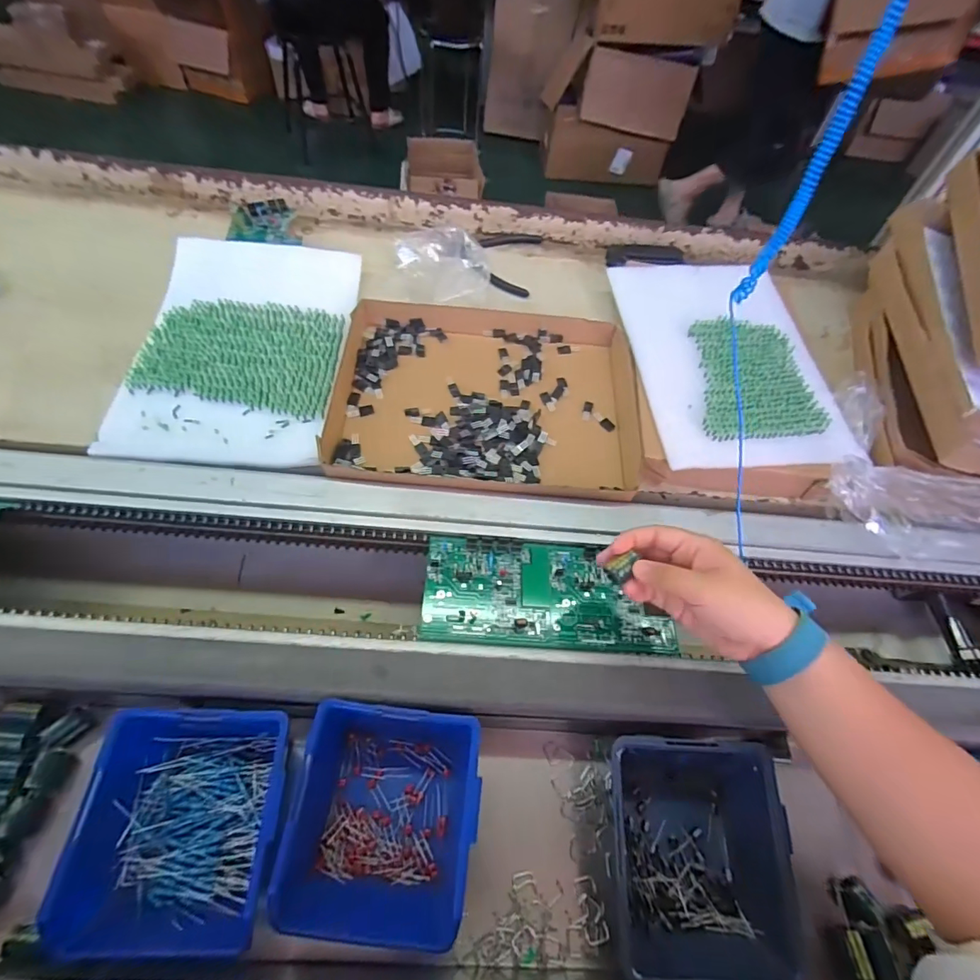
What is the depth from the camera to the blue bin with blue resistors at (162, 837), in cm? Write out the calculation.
Edges: (162, 709), (162, 959)
Physical size parallel to the image plane ≈ 16.8 cm
Apparent size = 959 − 709 = 250 px
Focal length ≈ 480 px
Distance from the camera = focal length × physical size / apparent size = 480 × 16.8 / 250 = 32.3 cm
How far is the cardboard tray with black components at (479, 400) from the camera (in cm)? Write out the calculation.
Edges: (332, 390), (641, 416)
Physical size parallel to the image plane ≈ 34.2 cm
Apparent size = √((641 − 332)² + (416 − 390)²) = 310 px
Distance from the camera = focal length × physical size / apparent size = 480 × 34.2 / 310 = 53.0 cm
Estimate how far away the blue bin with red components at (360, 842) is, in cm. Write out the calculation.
Edges: (392, 706), (360, 946)
Physical size parallel to the image plane ≈ 16.9 cm
Apparent size = √((392 − 360)² + (946 − 706)²) = 242 px
Distance from the camera = focal length × physical size / apparent size = 480 × 16.9 / 242 = 33.5 cm
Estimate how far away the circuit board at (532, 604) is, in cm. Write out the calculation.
Edges: (421, 607), (673, 623)
Physical size parallel to the image plane ≈ 22.3 cm
Apparent size = √((673 − 421)² + (623 − 607)²) = 253 px
Distance from the camera = focal length × physical size / apparent size = 480 × 22.3 / 253 = 42.3 cm
